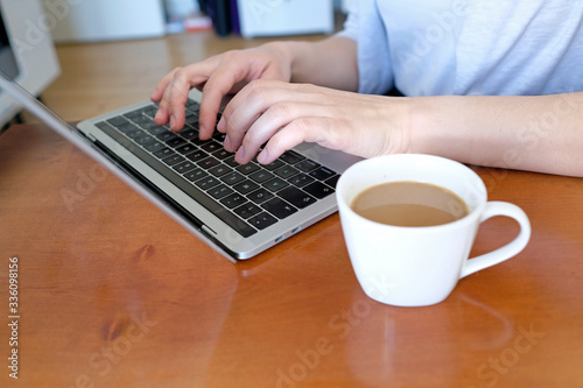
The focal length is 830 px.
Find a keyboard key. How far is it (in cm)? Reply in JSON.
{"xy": [296, 197], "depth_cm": 60.2}
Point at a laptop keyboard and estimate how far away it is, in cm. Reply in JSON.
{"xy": [222, 170], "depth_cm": 65.0}
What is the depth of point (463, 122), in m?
0.630
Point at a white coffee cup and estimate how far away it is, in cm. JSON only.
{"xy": [420, 247], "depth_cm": 48.3}
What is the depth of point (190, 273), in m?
0.553
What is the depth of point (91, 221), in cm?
61.5
